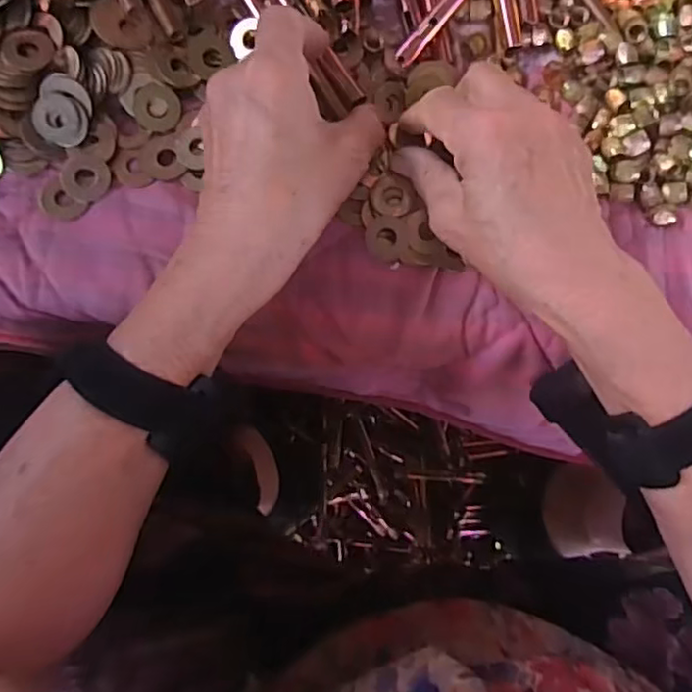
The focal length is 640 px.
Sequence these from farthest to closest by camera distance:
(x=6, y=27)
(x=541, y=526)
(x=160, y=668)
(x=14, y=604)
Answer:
(x=541, y=526)
(x=160, y=668)
(x=6, y=27)
(x=14, y=604)

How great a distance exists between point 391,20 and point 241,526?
0.318m

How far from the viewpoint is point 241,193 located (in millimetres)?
266

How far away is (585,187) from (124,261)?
0.230 metres

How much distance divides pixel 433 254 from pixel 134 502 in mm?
188

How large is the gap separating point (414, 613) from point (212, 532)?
0.130 meters

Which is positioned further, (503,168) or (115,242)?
(115,242)

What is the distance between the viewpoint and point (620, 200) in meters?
0.341

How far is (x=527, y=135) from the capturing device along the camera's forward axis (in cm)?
26.2

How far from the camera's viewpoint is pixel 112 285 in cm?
33.0

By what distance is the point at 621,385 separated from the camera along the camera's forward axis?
0.264 metres

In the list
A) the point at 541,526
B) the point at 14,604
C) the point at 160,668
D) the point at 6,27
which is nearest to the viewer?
the point at 14,604

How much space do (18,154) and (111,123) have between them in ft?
0.162

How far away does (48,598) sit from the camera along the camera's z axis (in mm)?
256

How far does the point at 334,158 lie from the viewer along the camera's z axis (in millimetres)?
277

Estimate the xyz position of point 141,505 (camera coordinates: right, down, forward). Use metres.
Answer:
(-0.085, 0.065, 0.280)

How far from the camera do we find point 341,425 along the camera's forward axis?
735 millimetres

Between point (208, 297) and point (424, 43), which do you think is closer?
point (208, 297)

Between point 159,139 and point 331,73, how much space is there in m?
0.100

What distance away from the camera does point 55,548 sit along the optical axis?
254 millimetres

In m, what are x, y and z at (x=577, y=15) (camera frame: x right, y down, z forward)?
(0.135, -0.193, 0.346)

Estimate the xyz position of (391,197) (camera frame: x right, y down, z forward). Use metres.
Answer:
(0.026, -0.083, 0.342)
